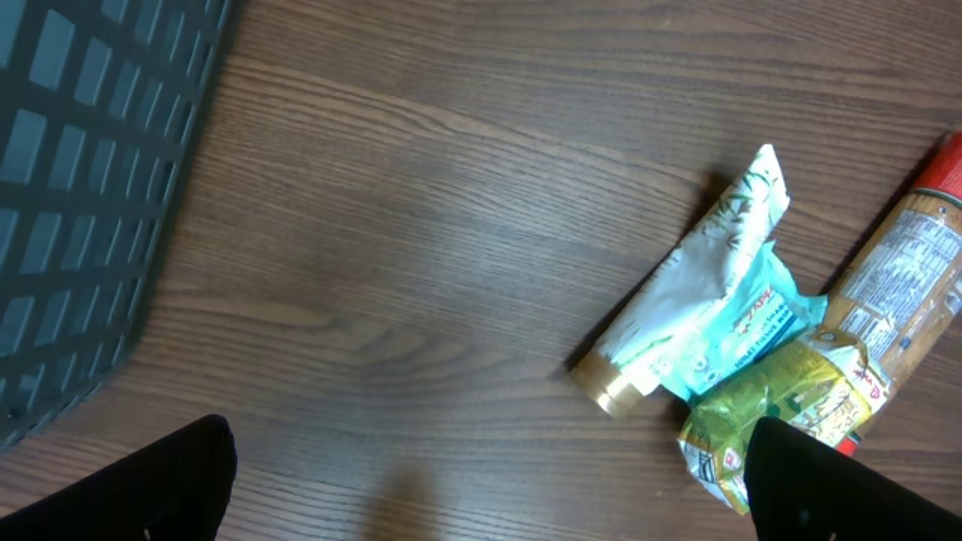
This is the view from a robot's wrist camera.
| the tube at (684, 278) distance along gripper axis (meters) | 0.235 |
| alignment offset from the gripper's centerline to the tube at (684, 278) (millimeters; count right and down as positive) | [142, 83] |
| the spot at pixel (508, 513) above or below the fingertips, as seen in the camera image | below |
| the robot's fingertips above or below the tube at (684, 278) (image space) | below |
